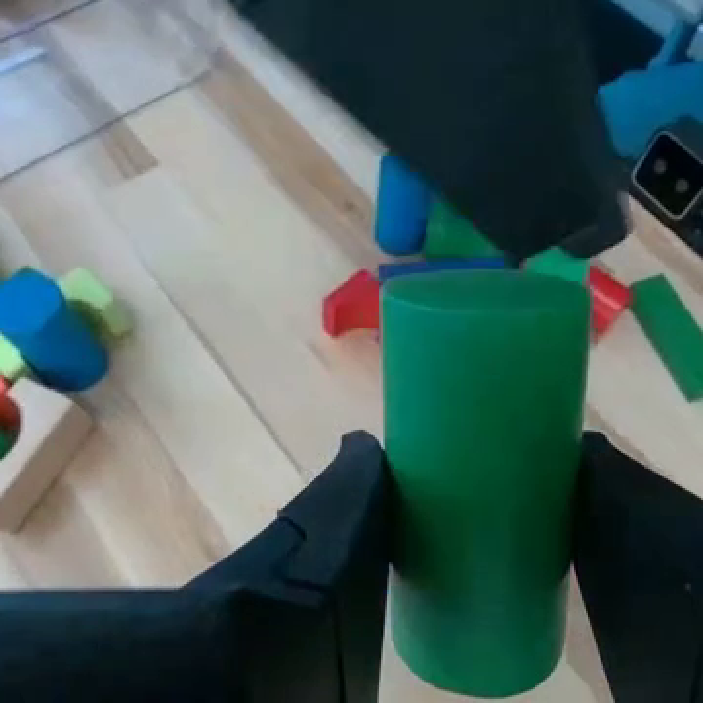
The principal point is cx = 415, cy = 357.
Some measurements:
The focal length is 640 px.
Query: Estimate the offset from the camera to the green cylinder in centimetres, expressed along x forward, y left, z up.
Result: [7.6, -0.8, 0.3]
